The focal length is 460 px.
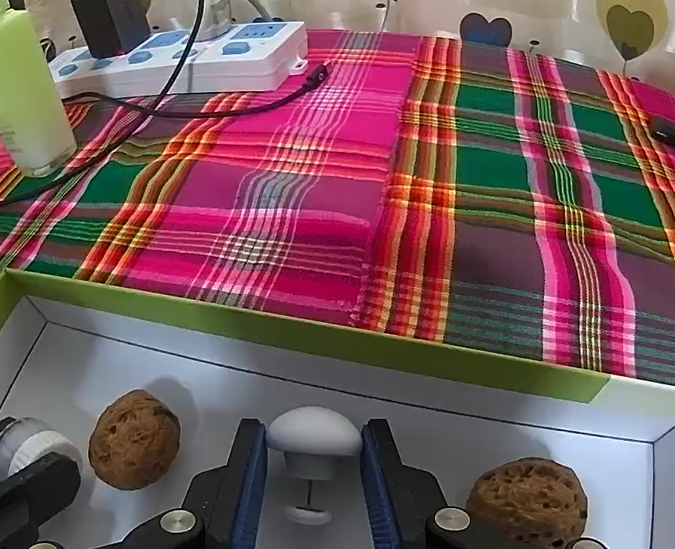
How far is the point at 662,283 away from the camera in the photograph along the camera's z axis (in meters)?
0.161

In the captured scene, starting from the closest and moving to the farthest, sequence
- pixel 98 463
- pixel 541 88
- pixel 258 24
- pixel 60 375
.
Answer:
pixel 98 463 → pixel 60 375 → pixel 541 88 → pixel 258 24

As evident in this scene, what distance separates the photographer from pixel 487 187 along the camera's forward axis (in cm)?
20.2

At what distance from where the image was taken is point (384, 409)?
133mm

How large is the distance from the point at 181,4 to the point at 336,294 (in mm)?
407

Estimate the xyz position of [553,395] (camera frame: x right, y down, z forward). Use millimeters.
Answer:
(59, 31, 110)

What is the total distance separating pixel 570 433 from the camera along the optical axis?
0.121 meters

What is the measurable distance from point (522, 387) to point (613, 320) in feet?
0.225

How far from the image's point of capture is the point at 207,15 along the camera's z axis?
28.8 centimetres

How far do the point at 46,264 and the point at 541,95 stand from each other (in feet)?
1.019

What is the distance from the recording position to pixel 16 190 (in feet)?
0.788

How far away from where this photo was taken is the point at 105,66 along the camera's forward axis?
11.58 inches

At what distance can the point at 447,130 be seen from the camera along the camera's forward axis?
0.236 metres

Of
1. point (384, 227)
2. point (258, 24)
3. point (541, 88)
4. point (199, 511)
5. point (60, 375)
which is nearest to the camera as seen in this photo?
point (199, 511)

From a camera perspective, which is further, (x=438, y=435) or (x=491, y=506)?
(x=438, y=435)

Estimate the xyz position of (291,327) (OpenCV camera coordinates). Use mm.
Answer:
(-12, 14, 118)

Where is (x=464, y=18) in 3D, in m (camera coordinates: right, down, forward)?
(0.108, -0.215, 0.328)

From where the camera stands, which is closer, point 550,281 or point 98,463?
point 98,463

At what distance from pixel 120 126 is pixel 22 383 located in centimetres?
18.9

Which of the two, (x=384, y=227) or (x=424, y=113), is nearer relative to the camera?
(x=384, y=227)

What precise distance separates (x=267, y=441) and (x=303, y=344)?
28 millimetres

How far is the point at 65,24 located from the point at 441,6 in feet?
1.307

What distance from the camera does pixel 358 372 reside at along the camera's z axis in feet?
0.411
